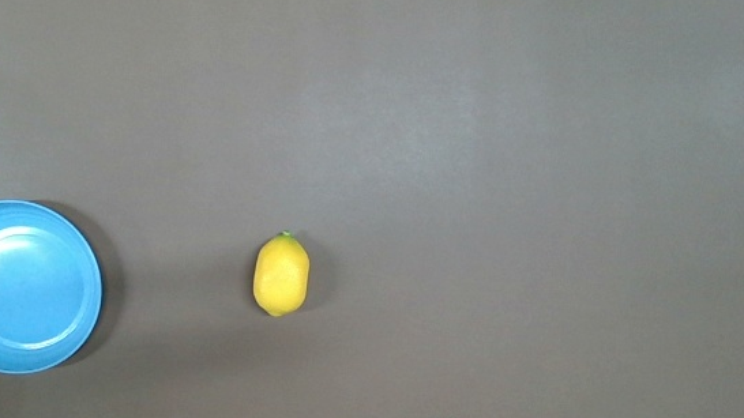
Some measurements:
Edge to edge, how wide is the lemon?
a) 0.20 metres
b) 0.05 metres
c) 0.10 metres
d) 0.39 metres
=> b
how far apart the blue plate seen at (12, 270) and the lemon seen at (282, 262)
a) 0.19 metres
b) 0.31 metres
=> b
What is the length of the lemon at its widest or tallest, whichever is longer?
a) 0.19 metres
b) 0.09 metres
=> b
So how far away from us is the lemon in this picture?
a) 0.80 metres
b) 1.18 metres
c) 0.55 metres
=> c
